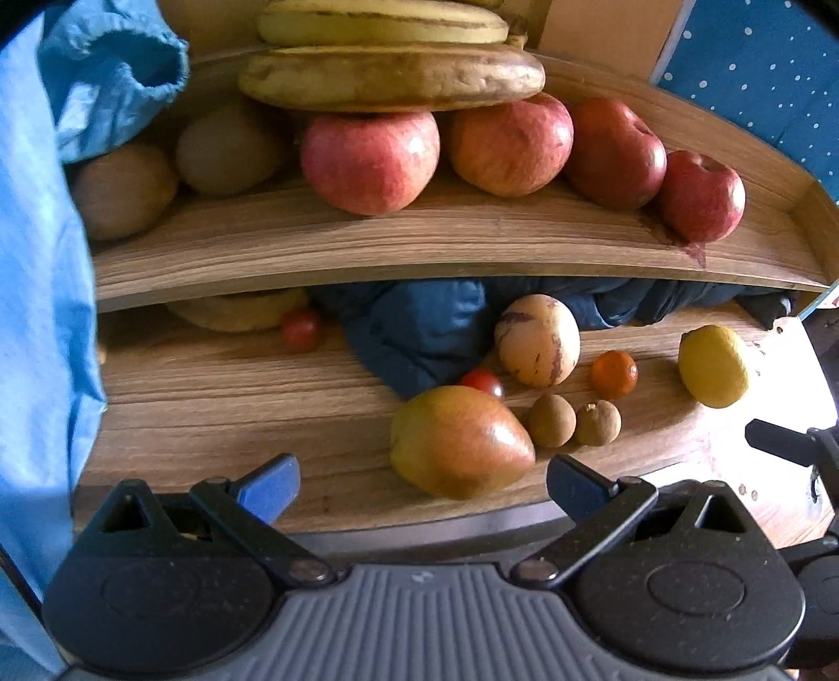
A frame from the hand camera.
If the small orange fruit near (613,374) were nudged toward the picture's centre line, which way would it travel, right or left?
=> Left.
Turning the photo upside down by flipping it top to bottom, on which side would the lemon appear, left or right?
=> Right.
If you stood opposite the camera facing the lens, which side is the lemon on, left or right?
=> Left.
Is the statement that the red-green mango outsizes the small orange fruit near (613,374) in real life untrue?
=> No.
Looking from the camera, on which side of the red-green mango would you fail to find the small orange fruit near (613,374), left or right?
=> Left.
